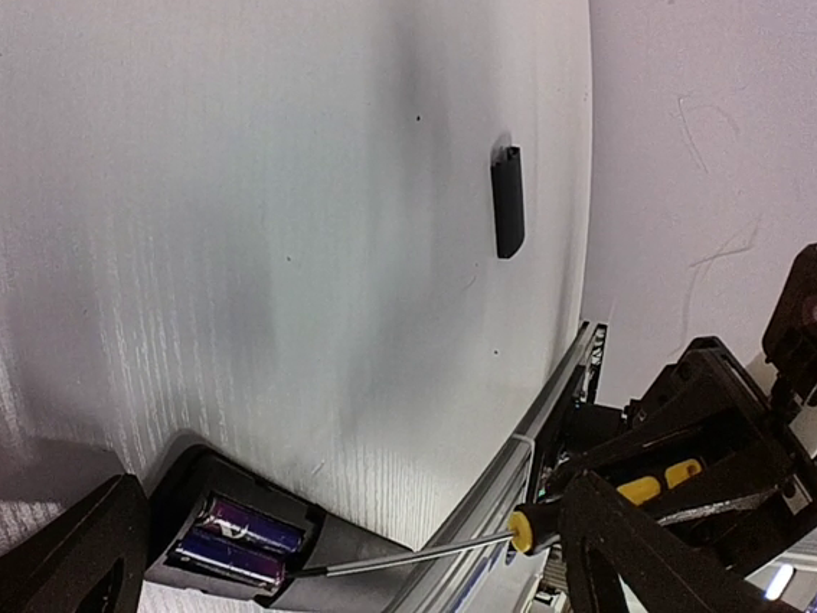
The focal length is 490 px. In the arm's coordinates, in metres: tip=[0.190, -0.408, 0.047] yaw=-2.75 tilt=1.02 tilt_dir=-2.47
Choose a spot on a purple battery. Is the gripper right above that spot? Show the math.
Purple battery: pixel (229, 519)
Where the gripper would land: (235, 460)
Gap right in the picture ~ -0.008 m
Gap up in the picture ~ -0.013 m
Picture right, in the arm's axes = (cos(yaw), sin(yaw)) = (cos(-2.75), sin(-2.75)) = (-0.924, -0.382)
Picture up, in the arm's axes = (-sin(yaw), cos(yaw)) = (0.382, -0.924)
Move = gap right * picture right + gap up * picture up = -0.008 * (-0.924, -0.382) + (-0.013) * (0.382, -0.924) = (0.002, 0.015) m
Target = tip + move = (0.190, -0.408) + (0.002, 0.015) = (0.192, -0.393) m
Length of the move = sqrt(0.002**2 + 0.015**2) = 0.015 m
Lined up (within 0.02 m)? 0.015 < 0.02, so yes
